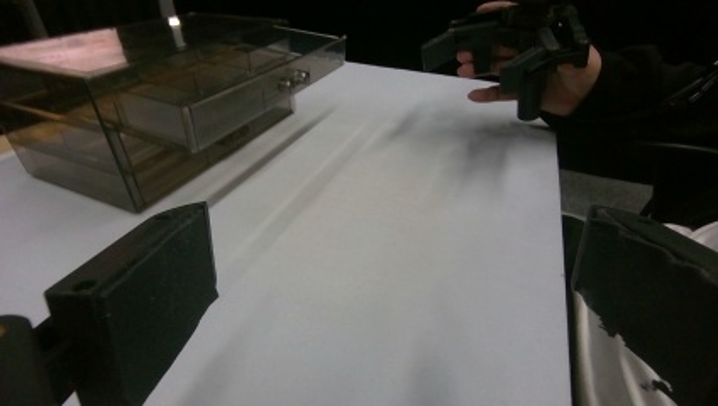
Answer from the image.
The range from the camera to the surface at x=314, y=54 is 32.8 centimeters.
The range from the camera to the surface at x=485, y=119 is 46.0 centimeters.
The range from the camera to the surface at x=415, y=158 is 37.5 centimeters.
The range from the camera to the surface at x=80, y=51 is 27.9 centimeters.
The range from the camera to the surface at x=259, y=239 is 26.8 centimeters.
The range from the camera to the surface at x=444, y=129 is 43.2 centimeters.
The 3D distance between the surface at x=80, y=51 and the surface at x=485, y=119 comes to 41.3 centimeters.
